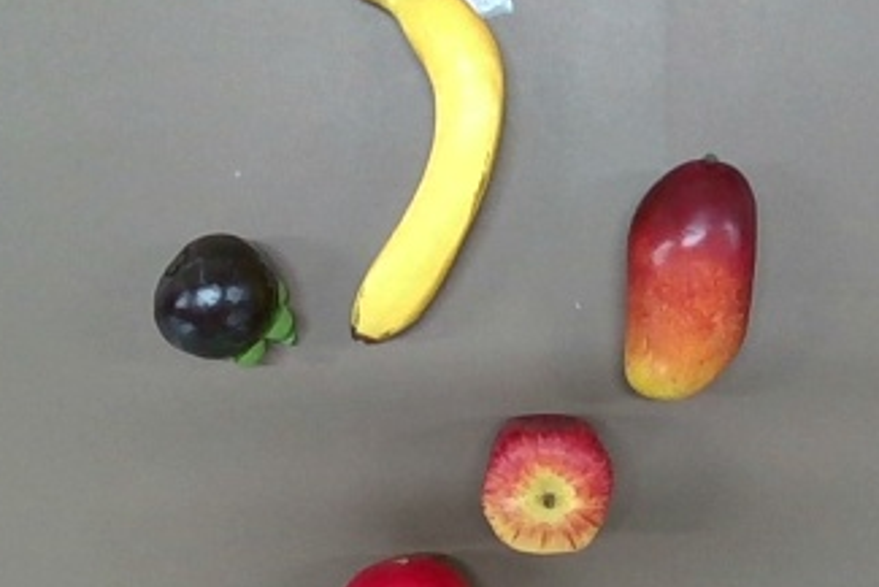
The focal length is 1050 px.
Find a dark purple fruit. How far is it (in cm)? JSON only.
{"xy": [217, 293], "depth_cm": 50.6}
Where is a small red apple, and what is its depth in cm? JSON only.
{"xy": [550, 469], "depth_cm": 50.2}
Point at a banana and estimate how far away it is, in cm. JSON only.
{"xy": [453, 41], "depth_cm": 51.0}
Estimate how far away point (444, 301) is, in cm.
55.7
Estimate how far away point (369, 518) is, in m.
0.57
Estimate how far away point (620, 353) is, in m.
0.56
